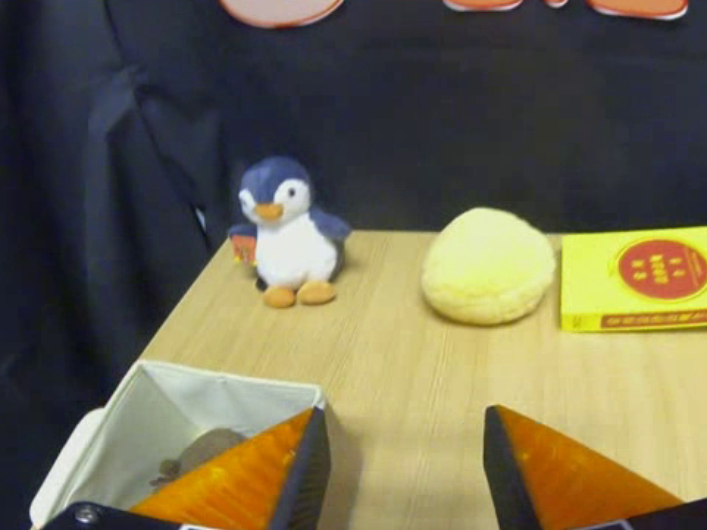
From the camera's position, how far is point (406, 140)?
832 mm

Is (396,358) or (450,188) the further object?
(450,188)

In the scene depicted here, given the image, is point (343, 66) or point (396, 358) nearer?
point (396, 358)

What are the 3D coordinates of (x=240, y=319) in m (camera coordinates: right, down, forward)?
(-0.174, 0.097, 0.725)

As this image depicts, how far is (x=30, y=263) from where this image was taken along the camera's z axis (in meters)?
0.86

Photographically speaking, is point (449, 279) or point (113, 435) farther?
point (449, 279)

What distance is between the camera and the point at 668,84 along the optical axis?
0.58 m

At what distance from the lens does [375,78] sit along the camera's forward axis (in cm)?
76.5

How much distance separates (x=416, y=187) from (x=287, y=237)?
319 millimetres

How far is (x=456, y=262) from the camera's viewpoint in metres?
0.59

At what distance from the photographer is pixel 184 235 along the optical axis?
115.7cm

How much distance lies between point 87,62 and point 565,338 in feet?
3.55

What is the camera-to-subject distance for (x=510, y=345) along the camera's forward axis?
587mm

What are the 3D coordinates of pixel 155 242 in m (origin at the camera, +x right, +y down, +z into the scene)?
(-0.488, -0.052, 1.116)

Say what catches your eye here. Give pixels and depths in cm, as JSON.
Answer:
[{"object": "flat yellow box", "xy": [659, 276], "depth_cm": 55.2}, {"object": "small plush penguin", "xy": [288, 234], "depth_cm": 69.6}, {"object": "storage box", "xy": [159, 407], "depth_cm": 44.4}]

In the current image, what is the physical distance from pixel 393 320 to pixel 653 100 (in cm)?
56.7

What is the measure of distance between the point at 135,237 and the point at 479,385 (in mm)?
890

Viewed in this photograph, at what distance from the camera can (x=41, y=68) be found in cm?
79.1
